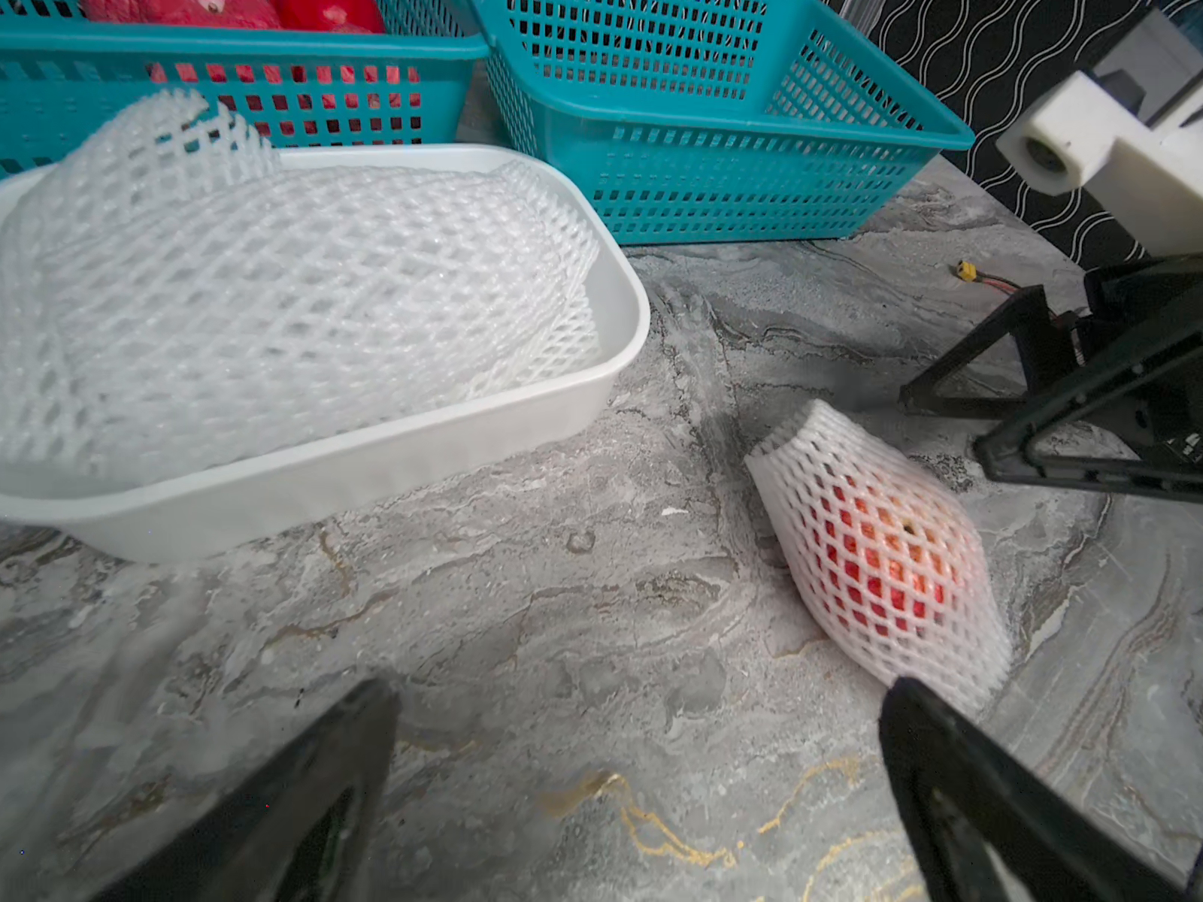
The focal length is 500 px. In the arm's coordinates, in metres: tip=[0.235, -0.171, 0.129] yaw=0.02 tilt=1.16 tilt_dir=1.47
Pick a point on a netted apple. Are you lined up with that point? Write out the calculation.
Netted apple: pixel (882, 546)
Going straight down, the gripper lands at: (560, 782)
Gap right in the picture ≈ 0.113 m
Gap up in the picture ≈ 0.071 m
Picture right, in the arm's axes = (cos(yaw), sin(yaw)) = (cos(0.02), sin(0.02)) = (1.000, 0.020)
Picture up, in the arm's axes = (-sin(yaw), cos(yaw)) = (-0.020, 1.000)
Move = gap right × picture right + gap up × picture up = 0.113 × (1.000, 0.020) + 0.071 × (-0.020, 1.000) = (0.112, 0.073) m
New position = tip + move = (0.235, -0.171) + (0.112, 0.073) = (0.347, -0.098) m
Distance to move = √(0.112² + 0.073²) = 0.134 m
Lined up (within 0.02 m)? 0.134 ≥ 0.02, so no
